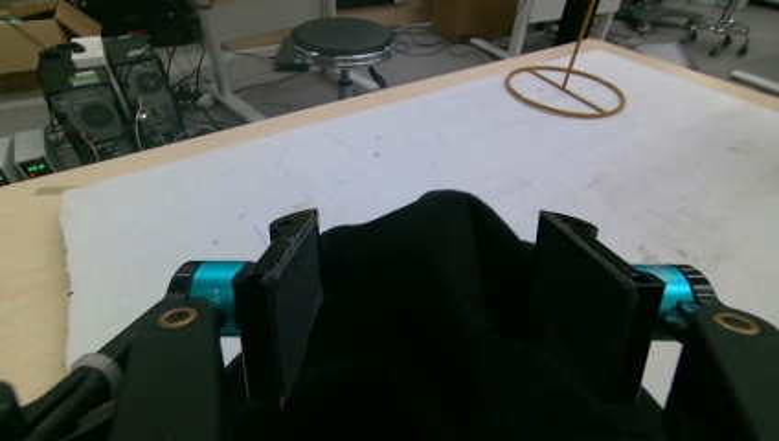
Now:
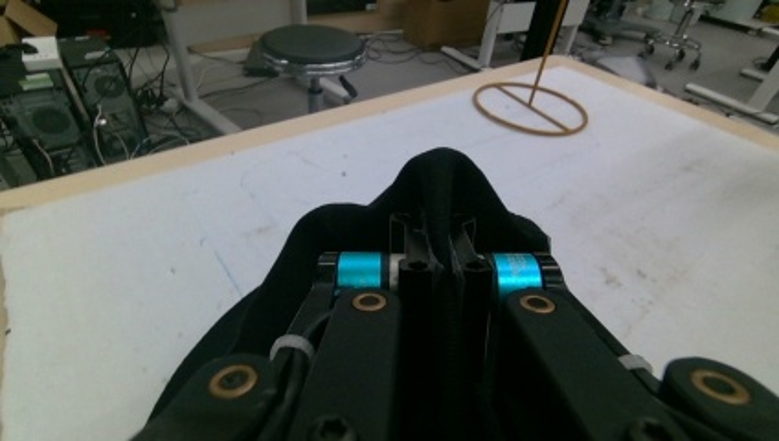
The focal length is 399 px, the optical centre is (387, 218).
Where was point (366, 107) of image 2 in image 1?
[397, 92]
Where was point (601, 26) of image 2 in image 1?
[639, 13]
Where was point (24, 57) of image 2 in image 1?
[73, 56]
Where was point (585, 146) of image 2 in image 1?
[622, 127]
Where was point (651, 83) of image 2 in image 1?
[693, 68]
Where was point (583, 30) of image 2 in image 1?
[619, 18]
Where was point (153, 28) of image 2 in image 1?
[189, 27]
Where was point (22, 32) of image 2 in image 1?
[70, 32]
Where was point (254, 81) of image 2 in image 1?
[285, 76]
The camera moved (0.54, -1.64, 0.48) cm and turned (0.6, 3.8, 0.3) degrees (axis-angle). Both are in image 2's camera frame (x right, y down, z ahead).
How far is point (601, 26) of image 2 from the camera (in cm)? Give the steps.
In image 1: (639, 13)
Lens distortion: small
With the camera's turn undone = (639, 13) rotated by (-0.6, -3.8, -0.3) degrees = (601, 25)
Disparity in y = 25 − 26 = -1 px, too small to triangulate
Depth ≈ 311.9 cm
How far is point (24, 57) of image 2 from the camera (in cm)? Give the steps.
In image 1: (73, 56)
Lens distortion: small
With the camera's turn undone = (73, 56) rotated by (-0.6, -3.8, -0.3) degrees = (28, 54)
Disparity in x = 28 − 24 = 4 px, too small to triangulate
Depth ≈ 113.1 cm
